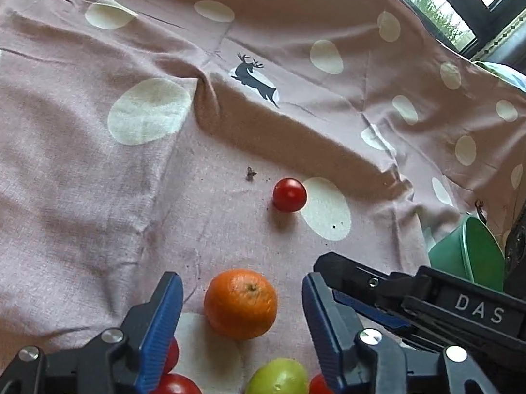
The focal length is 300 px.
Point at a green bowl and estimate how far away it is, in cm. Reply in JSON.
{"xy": [474, 246], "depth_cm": 31.8}
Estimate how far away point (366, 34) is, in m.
0.456
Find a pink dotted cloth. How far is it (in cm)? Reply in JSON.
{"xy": [52, 159], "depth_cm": 17.0}
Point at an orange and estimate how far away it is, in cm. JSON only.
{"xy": [241, 303], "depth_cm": 14.7}
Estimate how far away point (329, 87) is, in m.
0.413
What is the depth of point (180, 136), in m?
0.209
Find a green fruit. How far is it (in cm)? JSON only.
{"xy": [275, 392], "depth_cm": 13.4}
